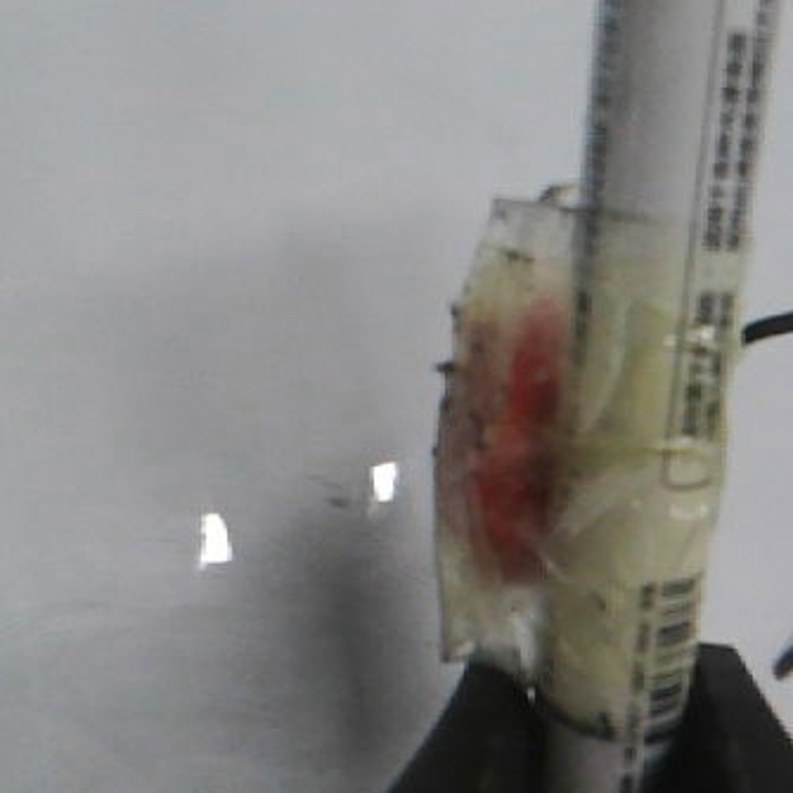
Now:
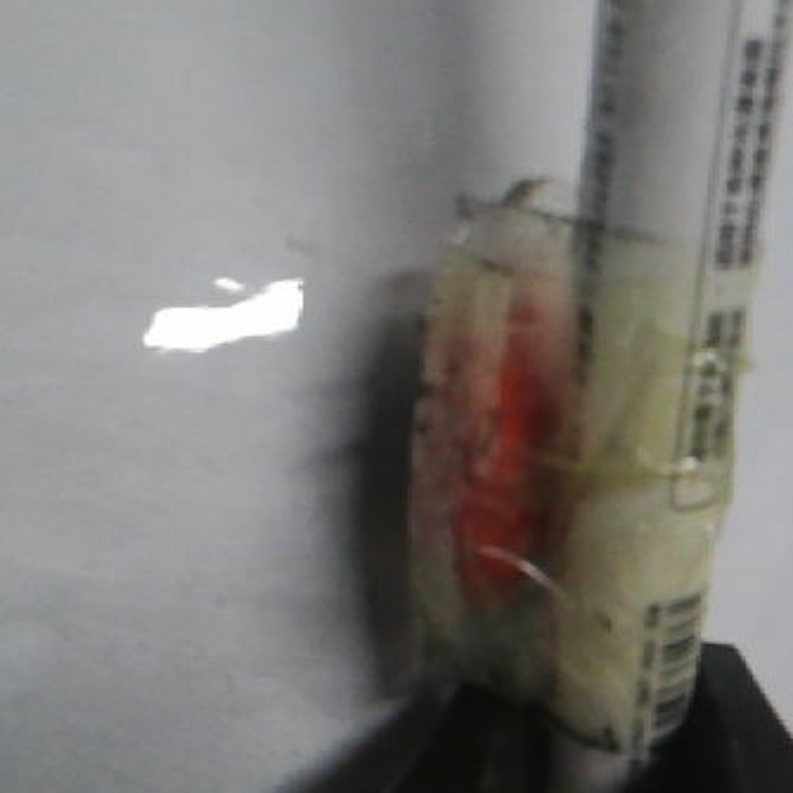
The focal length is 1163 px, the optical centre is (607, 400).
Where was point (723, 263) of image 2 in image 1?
moved
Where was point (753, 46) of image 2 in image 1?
moved
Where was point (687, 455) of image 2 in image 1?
moved
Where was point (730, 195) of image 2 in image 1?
moved
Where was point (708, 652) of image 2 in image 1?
on the gripper
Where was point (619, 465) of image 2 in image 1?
moved
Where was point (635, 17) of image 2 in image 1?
moved
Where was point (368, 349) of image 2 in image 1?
[339, 653]
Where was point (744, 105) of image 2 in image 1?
moved
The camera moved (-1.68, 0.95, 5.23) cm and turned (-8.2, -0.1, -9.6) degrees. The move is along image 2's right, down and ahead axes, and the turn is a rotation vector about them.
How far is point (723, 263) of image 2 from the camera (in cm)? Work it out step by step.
Same point in image 1: it moved, so can't triangulate
Estimated depth: about 8.4 cm
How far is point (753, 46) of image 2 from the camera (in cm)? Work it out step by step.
Same point in image 1: it moved, so can't triangulate
Estimated depth: about 8.0 cm
